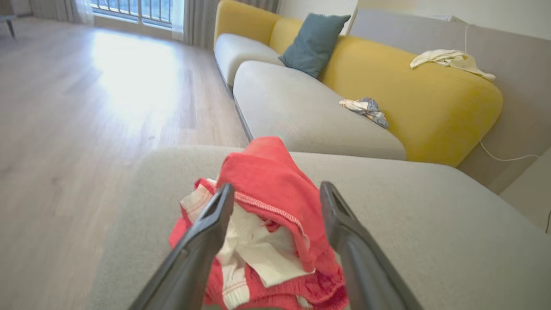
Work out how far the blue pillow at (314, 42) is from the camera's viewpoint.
1.465 meters
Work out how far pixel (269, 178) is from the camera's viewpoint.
0.215 meters
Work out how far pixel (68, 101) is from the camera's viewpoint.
1.116 meters
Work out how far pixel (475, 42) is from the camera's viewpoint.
0.958 meters
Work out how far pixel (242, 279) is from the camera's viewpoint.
0.197 meters
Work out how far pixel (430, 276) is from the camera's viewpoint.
0.328 meters
